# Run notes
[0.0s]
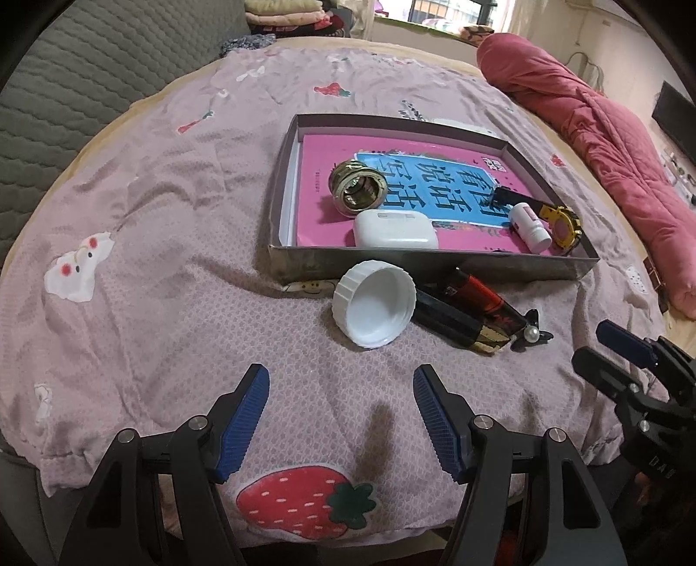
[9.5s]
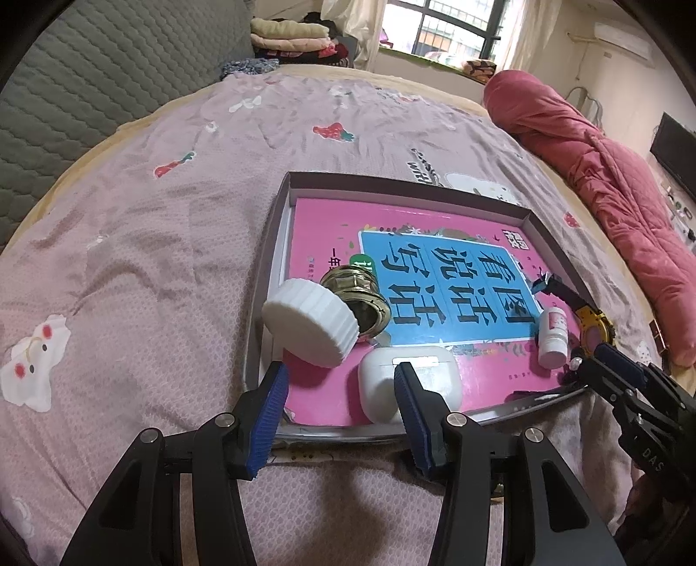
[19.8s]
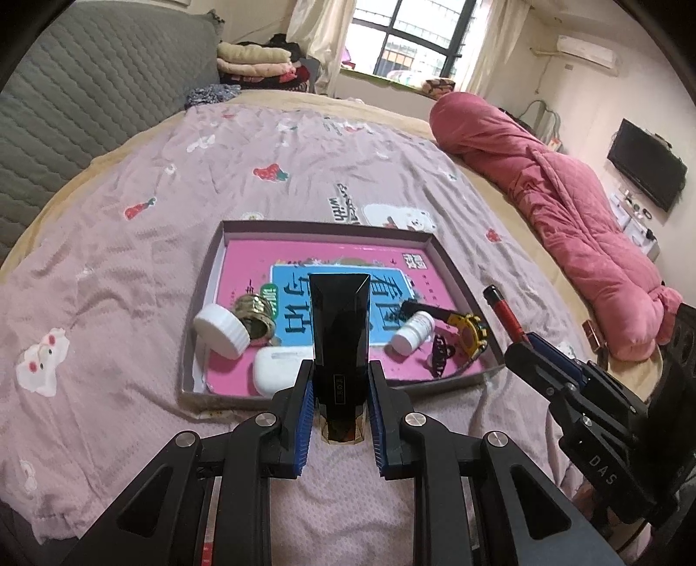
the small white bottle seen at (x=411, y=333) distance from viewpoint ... 25 centimeters.
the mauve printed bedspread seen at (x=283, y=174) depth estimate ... 48 centimeters.
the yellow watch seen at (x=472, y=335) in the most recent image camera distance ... 26 centimeters.
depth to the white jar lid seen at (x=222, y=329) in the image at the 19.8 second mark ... 19 centimeters.
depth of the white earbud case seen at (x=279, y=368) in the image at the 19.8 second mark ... 20 centimeters.
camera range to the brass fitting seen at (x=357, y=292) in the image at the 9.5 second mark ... 14 centimeters.
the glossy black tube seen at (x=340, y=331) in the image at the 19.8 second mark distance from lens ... 10 centimeters.
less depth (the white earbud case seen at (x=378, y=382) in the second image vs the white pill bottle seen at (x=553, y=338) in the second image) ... The white earbud case.
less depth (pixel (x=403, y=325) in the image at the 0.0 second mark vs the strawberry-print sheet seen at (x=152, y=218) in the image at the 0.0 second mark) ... Pixel (x=403, y=325) in the image at the 0.0 second mark.
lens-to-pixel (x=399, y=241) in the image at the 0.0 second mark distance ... 17 centimeters.
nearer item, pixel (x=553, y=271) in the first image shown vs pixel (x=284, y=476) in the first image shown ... Pixel (x=284, y=476) in the first image shown.
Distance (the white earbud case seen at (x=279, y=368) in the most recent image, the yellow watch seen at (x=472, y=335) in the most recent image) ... 19 centimeters.
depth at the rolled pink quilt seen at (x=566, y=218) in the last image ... 59 centimeters.
